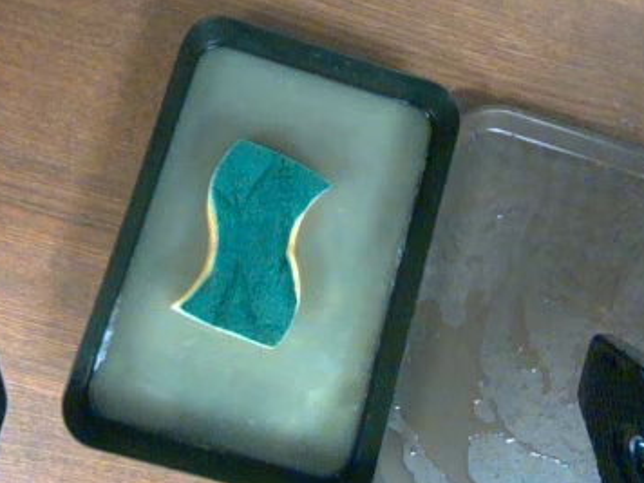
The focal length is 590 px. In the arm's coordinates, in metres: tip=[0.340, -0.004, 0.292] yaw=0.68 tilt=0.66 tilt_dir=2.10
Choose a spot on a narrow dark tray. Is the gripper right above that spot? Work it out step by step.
Narrow dark tray: at (107, 435)
Spot straight below the gripper: (243, 303)
Error right in the image ≈ -0.079 m
Error up in the image ≈ -0.079 m
Image right, in the arm's axes = (cos(yaw), sin(yaw)) = (cos(0.68), sin(0.68)) = (0.778, 0.629)
Image up, in the arm's axes = (-sin(yaw), cos(yaw)) = (-0.629, 0.778)
Move = error right * image right + error up * image up = -0.079 * (0.778, 0.629) + (-0.079) * (-0.629, 0.778) = (-0.012, -0.111) m
Target = tip + move = (0.340, -0.004) + (-0.012, -0.111) = (0.328, -0.115) m
Length of the move = sqrt((-0.012)^2 + (-0.111)^2) = 0.112 m
Lined up (within 0.02 m)? 0.112 >= 0.02, so no
